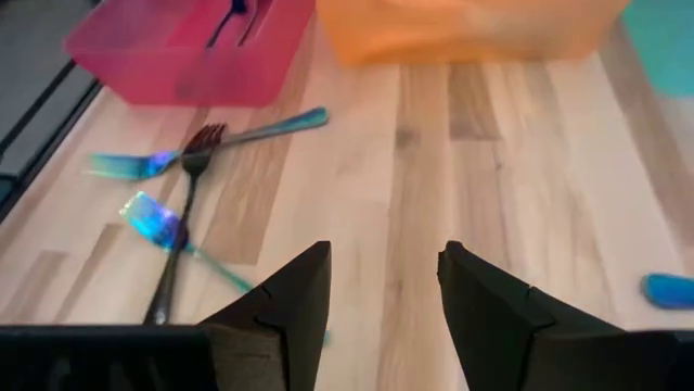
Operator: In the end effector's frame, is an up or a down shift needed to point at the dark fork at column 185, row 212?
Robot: For pointing at the dark fork at column 185, row 212, the required vertical shift in the gripper frame is down.
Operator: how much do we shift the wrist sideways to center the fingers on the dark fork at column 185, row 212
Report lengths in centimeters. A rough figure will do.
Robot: The left-right offset of the dark fork at column 185, row 212 with respect to the end effector is 14 cm to the left.
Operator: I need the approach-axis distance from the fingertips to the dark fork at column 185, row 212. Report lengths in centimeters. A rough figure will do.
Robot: The dark fork at column 185, row 212 lies ahead of the gripper tips, along the gripper axis, by 15 cm.
